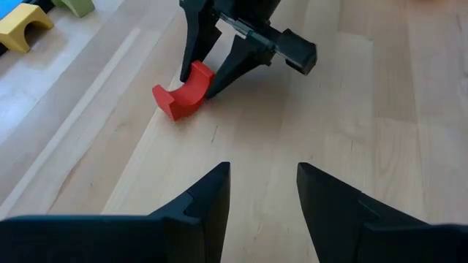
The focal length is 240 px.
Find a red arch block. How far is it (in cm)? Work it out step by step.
Location: (180, 101)
Opposite edges: (160, 108), (214, 74)
Apparent size = sqrt((214 - 160)**2 + (108 - 74)**2) = 64 px
True size ~ 6.6 cm
Depth = focal length * true size / apparent size = 240 * 6.6 / 64 = 24.8 cm
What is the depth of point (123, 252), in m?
0.036
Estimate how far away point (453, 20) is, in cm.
33.2
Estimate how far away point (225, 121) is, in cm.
25.7
